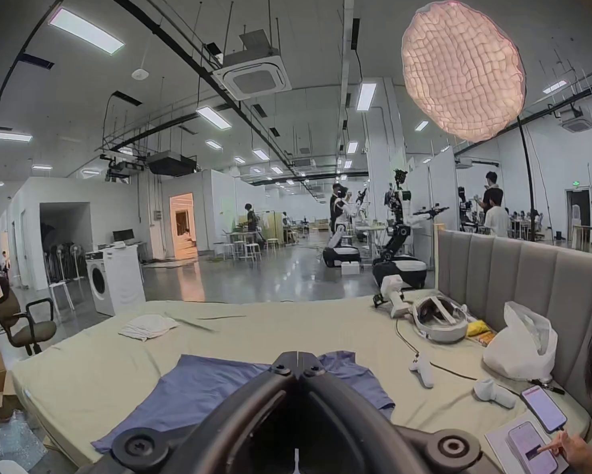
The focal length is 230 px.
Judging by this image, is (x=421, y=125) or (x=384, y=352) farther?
(x=421, y=125)

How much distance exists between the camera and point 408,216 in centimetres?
255.9

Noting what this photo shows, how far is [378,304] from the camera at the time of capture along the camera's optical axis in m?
1.070

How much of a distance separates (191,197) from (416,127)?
822.5cm

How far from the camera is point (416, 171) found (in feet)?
12.219

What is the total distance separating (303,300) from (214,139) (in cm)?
708.5

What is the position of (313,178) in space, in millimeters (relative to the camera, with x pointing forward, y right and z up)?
(7761, 607, 2048)

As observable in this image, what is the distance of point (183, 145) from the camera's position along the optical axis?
702.2cm

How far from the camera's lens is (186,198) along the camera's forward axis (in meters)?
7.420

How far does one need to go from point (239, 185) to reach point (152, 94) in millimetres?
4322

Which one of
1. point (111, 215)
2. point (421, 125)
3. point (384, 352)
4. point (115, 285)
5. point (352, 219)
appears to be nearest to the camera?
point (384, 352)

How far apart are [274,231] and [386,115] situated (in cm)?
501.9

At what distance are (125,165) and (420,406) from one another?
873.8 cm

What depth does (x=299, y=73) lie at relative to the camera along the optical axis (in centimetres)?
536.0

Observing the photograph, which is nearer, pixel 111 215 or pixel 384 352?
pixel 384 352

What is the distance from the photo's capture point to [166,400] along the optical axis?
17.66 inches

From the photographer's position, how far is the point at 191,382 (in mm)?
546

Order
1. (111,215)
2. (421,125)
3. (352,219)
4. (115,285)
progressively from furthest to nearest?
(421,125), (111,215), (352,219), (115,285)

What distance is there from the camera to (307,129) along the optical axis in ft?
26.613

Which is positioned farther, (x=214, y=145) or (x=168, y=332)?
(x=214, y=145)

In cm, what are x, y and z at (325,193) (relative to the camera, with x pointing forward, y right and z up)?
(784.2, 103.0, 152.8)

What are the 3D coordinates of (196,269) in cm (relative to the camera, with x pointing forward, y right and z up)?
(517.2, -243.6, -76.5)

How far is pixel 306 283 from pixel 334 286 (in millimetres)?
464
